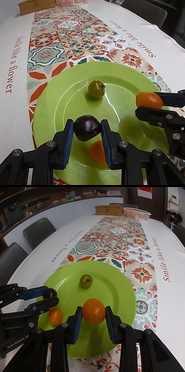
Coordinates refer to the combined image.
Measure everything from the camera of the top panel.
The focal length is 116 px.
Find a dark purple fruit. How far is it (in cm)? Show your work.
Location: (86, 128)
Opposite edges: (74, 134), (98, 120)
Apparent size = √((98 − 74)² + (134 − 120)²) = 28 px
True size ≈ 2.8 cm
Distance = focal length × true size ÷ apparent size = 116 × 2.8 ÷ 28 = 11.6 cm
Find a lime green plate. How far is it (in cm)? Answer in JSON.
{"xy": [69, 86], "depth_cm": 19.4}
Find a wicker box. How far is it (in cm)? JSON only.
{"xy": [36, 5], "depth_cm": 55.4}
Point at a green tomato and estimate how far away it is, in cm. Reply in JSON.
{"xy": [96, 89], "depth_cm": 17.5}
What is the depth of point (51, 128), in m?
0.151
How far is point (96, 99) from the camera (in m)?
0.189
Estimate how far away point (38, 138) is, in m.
0.136
